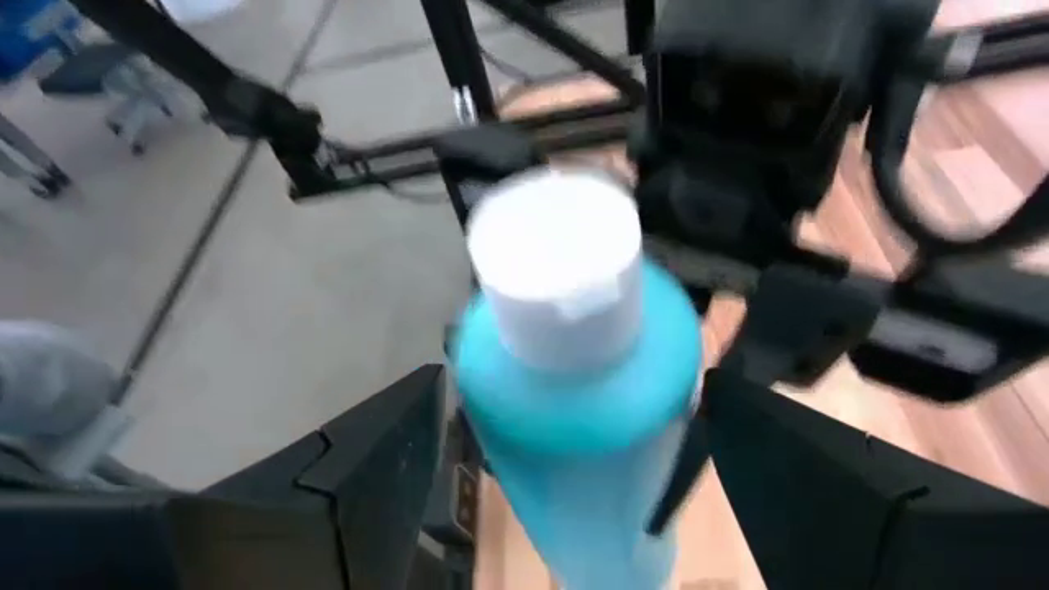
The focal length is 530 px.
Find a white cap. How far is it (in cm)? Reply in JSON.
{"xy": [554, 226], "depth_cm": 8.4}
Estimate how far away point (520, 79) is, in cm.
78.7
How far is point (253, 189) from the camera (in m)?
2.41
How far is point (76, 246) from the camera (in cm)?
244.8
